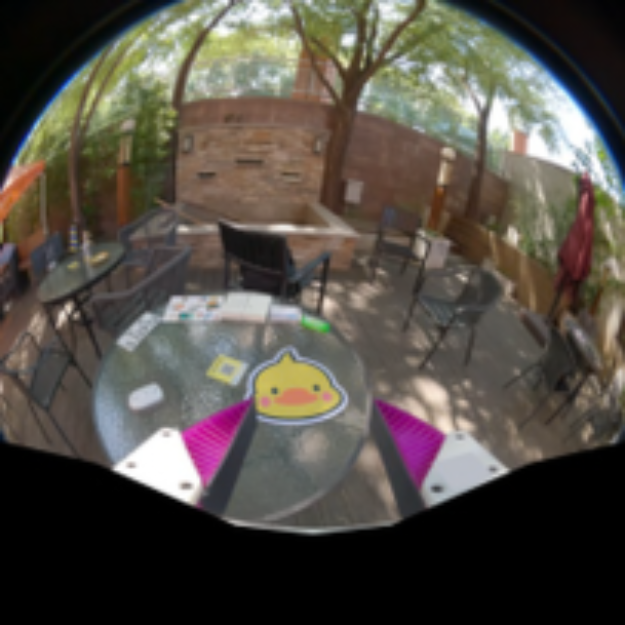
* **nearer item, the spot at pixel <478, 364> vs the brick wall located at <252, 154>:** spot at pixel <478, 364>
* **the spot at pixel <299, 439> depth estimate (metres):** 0.47
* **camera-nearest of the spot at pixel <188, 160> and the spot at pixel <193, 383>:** spot at pixel <193, 383>
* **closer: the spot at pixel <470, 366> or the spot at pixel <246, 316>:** spot at pixel <246, 316>
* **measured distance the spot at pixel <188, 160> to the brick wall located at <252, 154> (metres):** 1.13
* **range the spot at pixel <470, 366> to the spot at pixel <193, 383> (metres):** 2.10
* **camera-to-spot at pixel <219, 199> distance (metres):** 3.70
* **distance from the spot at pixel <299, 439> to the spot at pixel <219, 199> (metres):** 4.24
